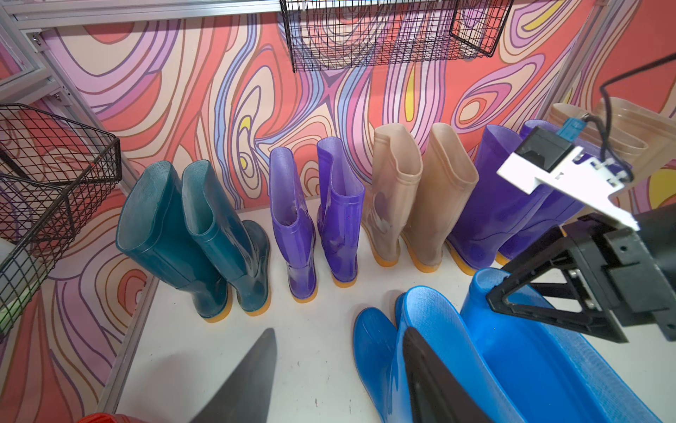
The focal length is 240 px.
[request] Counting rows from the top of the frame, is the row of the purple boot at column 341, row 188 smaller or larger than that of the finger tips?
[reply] smaller
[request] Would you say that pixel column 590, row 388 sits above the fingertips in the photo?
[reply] no
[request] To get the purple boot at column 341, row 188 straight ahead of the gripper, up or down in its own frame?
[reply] down
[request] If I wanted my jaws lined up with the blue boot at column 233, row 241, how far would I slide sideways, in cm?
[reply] 16.2 cm to the left
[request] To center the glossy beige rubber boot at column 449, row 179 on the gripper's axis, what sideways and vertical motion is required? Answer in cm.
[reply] 16.9 cm to the right, then 3.9 cm down
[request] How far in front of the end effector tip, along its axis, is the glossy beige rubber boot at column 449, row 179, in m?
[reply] about 0.279 m
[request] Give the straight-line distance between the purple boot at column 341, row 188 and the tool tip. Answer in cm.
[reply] about 25.6 cm
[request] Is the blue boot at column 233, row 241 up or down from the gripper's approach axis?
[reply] down
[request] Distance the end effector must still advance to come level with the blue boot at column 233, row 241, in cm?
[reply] about 24.0 cm
